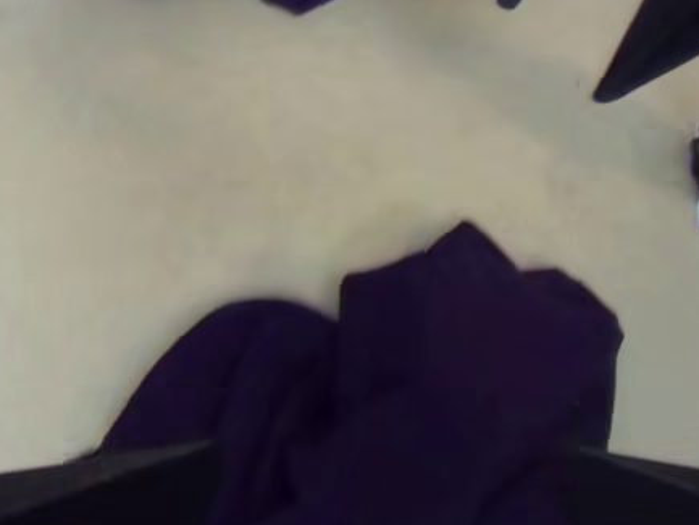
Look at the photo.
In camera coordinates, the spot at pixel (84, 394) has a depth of 0.281 m.
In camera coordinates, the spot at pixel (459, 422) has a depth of 0.255 m.
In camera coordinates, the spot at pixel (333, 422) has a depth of 0.265 m.
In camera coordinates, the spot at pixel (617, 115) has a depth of 0.401 m.
